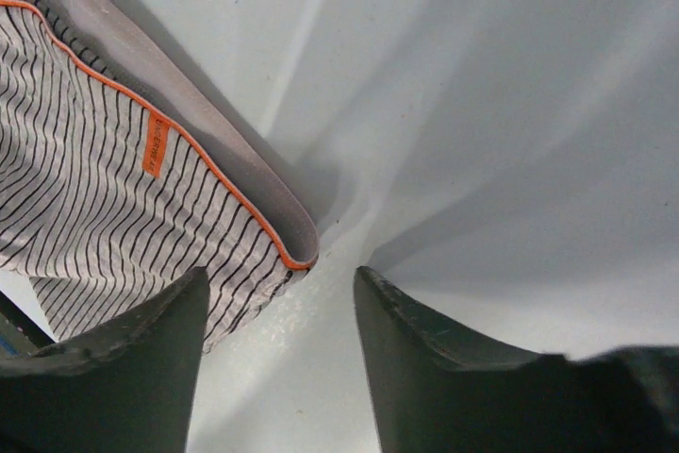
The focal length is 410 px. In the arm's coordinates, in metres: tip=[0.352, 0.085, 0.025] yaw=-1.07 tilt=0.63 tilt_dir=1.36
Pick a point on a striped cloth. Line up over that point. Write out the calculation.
Striped cloth: at (66, 191)
Where the gripper would land: (290, 265)
Gap right in the image ≈ -0.141 m
Gap up in the image ≈ 0.001 m
Image right, in the arm's axes = (cos(yaw), sin(yaw)) = (cos(-1.07), sin(-1.07)) = (0.480, -0.877)
Image up, in the arm's axes = (-sin(yaw), cos(yaw)) = (0.877, 0.480)
Move = gap right · image right + gap up · image up = -0.141 · (0.480, -0.877) + 0.001 · (0.877, 0.480) = (-0.067, 0.124) m
Target = tip + move = (0.352, 0.085) + (-0.067, 0.124) = (0.285, 0.209) m
Distance to move = √((-0.067)² + 0.124²) = 0.141 m
Lined up already (within 0.02 m)? 0.141 ≥ 0.02, so no
